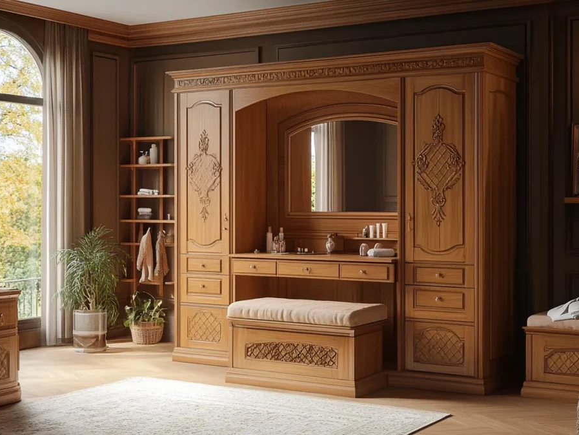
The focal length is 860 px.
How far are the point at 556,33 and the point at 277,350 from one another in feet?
9.96

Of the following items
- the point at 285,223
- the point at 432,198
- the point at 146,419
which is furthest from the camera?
the point at 285,223

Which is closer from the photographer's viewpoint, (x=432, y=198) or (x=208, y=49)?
(x=432, y=198)

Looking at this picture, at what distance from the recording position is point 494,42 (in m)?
6.40

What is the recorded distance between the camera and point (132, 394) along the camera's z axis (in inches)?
227

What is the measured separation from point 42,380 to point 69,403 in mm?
840

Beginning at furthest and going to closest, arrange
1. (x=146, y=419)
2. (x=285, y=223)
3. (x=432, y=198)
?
1. (x=285, y=223)
2. (x=432, y=198)
3. (x=146, y=419)

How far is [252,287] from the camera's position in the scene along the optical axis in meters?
7.01

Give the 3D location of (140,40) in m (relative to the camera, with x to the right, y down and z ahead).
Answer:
(-1.41, -1.68, 8.18)

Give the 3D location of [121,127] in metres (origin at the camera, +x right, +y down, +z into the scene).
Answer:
(-1.61, -0.86, 8.22)

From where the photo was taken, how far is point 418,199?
6.08 m

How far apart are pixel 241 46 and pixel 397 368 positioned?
3.21 m

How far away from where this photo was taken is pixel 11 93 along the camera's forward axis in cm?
745

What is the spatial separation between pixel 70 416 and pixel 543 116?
3853 millimetres

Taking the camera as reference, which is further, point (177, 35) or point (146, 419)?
point (177, 35)

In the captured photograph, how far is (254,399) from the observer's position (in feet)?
18.5

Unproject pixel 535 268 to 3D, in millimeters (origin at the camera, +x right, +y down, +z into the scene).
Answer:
(1803, 374, 6295)

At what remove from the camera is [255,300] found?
6.38 meters

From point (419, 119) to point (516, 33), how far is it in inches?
40.9

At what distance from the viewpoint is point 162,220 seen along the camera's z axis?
7959 mm

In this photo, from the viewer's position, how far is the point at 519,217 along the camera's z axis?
6.37 meters

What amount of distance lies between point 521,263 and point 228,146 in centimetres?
244
